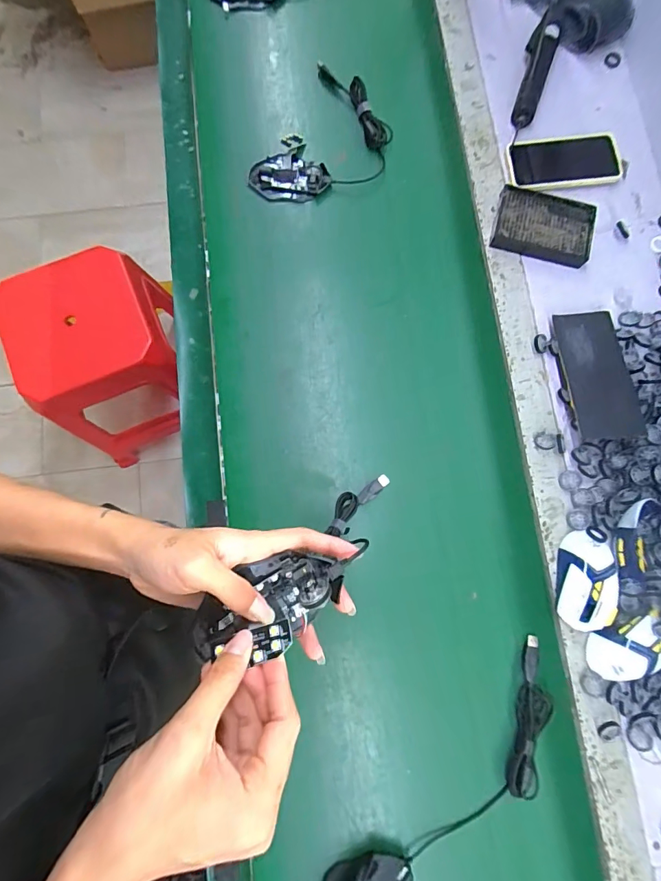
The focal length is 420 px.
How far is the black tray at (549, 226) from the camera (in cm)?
62.0
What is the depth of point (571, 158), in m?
0.63
